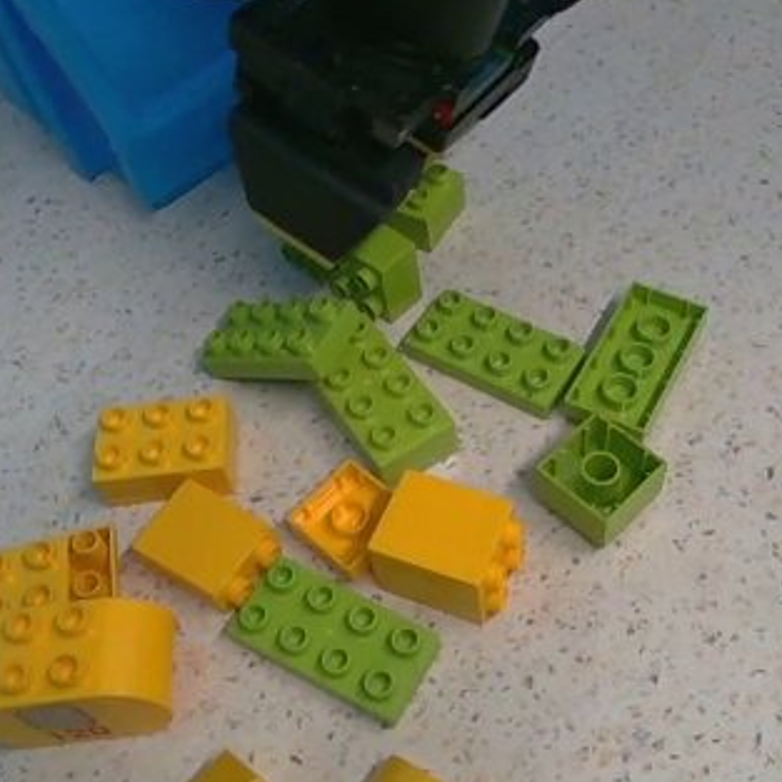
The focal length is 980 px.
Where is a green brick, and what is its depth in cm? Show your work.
Position in the image: (361, 650)
Opposite edges: (254, 592), (418, 682)
Apparent size = sqrt((418 - 254)^2 + (682 - 592)^2) = 187 px
True size: about 6.3 cm
Distance from the camera = focal length * true size / apparent size = 980 * 6.3 / 187 = 33.0 cm
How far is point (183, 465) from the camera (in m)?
0.343
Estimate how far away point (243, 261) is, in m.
0.420
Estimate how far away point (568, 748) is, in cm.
29.9
